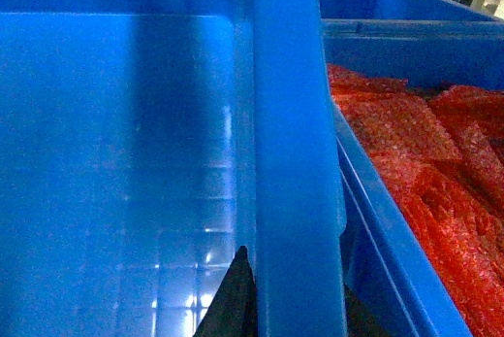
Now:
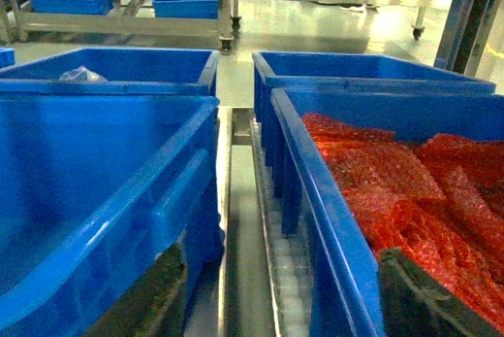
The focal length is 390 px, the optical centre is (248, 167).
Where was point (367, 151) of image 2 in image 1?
[382, 104]
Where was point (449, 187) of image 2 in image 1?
[464, 144]
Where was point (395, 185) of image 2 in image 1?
[412, 145]
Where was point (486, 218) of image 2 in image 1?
[503, 181]
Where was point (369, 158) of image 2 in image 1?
[384, 114]
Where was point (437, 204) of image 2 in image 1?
[453, 163]
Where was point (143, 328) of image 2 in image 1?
on the gripper
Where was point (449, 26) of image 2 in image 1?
out of view
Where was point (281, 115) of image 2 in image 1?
hidden
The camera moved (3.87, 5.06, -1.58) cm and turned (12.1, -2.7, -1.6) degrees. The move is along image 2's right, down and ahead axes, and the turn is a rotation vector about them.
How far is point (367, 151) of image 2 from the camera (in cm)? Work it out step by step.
Same point in image 1: (382, 104)
Lens distortion: small
With the camera's turn undone = (382, 104) rotated by (-12.1, 2.7, 1.6) degrees = (402, 191)
Disparity in y = 191 - 151 = 40 px
Pixels from centre = 191 - 167 = 24 px
Depth = (focal length · move down - pixels from centre · move ahead) / disparity = (390 · 5.06 - 24 · (-1.58)) / 40 = (1973.4 - (-37.92)) / 40 = 2011.32 / 40 = 50.3 cm
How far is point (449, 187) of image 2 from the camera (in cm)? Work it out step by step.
Same point in image 1: (464, 144)
Lens distortion: small
With the camera's turn undone = (464, 144) rotated by (-12.1, 2.7, 1.6) degrees = (491, 234)
Disparity in y = 234 - 187 = 47 px
Pixels from centre = 234 - 167 = 67 px
Depth = (focal length · move down - pixels from centre · move ahead) / disparity = (390 · 5.06 - 67 · (-1.58)) / 47 = (1973.4 - (-105.86)) / 47 = 2079.26 / 47 = 44.2 cm
